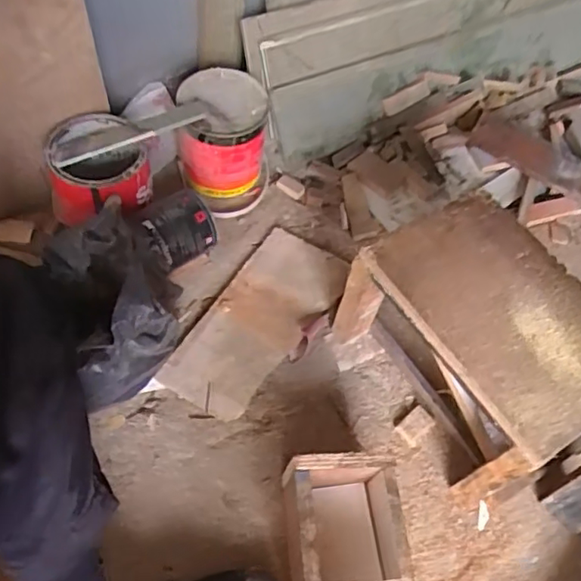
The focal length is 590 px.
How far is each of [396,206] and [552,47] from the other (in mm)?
593

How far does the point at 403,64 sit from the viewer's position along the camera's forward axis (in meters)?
1.146

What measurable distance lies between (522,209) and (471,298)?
0.470 meters

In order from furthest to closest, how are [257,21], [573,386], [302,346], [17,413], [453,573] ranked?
[257,21]
[302,346]
[453,573]
[573,386]
[17,413]

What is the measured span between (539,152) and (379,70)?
34.5cm

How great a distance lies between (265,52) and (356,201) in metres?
0.301

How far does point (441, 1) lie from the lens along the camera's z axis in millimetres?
1182

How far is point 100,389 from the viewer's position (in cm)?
71.2

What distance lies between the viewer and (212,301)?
93.4 centimetres

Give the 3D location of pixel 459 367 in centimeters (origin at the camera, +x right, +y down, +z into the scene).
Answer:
(19.4, 8.8, 68.3)

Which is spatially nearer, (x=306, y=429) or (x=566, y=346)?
(x=566, y=346)

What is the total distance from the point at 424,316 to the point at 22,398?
0.450m

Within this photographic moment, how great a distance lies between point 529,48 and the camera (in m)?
1.309

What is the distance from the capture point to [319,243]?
1023 mm

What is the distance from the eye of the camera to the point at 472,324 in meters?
0.705

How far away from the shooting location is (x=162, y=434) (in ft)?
2.633

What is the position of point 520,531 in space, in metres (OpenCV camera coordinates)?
(0.308, 0.323, 0.797)

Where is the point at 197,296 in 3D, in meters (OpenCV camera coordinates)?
(-0.152, 0.011, 0.952)

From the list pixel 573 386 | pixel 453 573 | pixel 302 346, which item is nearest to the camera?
pixel 573 386

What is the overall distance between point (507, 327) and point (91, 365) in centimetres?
49.8

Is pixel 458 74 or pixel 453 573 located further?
pixel 458 74

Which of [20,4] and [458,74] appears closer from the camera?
[20,4]

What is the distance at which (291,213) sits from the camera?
1048mm
